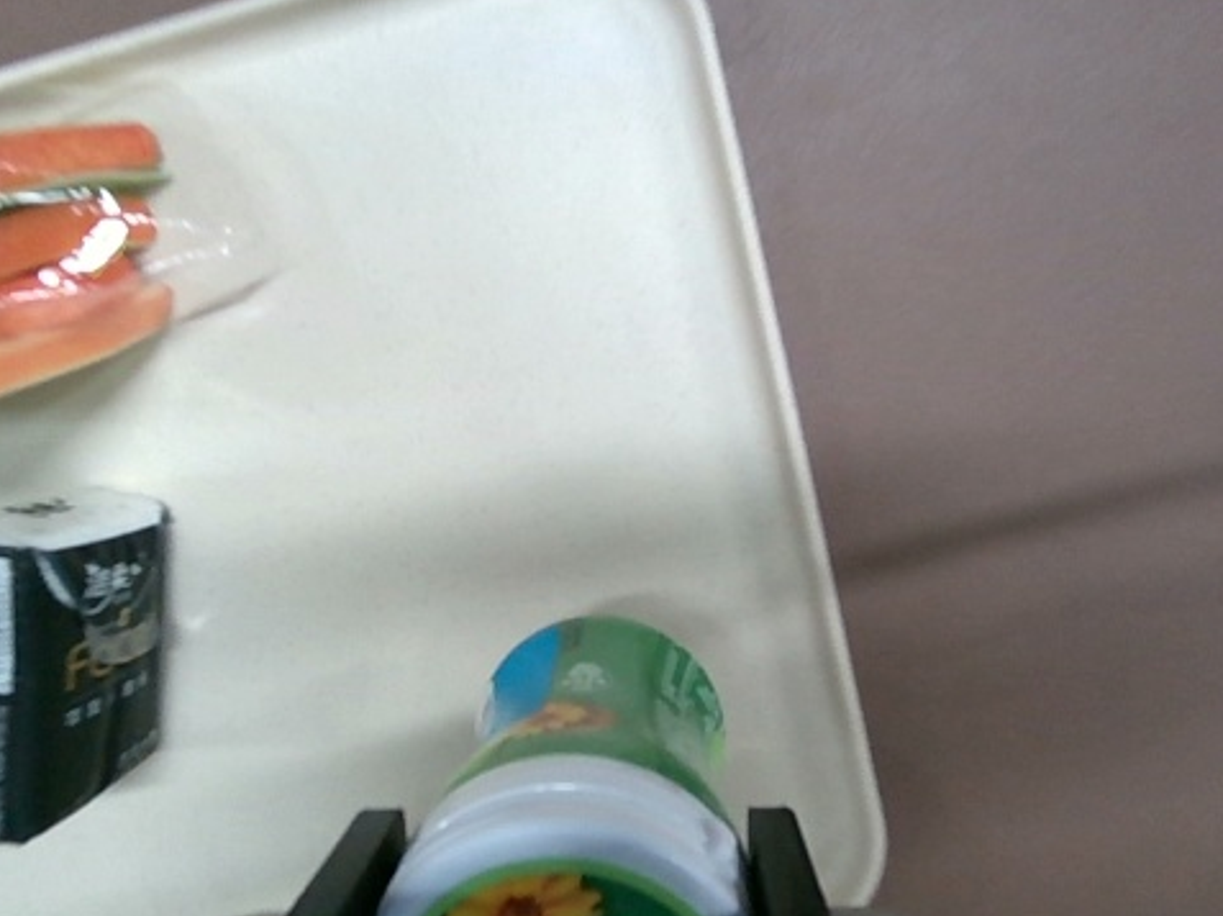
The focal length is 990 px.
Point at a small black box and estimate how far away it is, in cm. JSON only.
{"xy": [44, 660], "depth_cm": 22.4}
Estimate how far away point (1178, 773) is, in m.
0.262
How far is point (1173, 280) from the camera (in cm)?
23.8
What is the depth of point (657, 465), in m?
0.254
